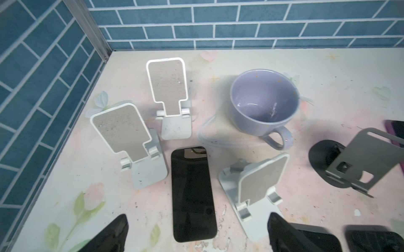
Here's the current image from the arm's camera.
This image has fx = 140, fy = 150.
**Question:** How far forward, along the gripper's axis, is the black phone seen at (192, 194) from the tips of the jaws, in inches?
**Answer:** 4.9 in.

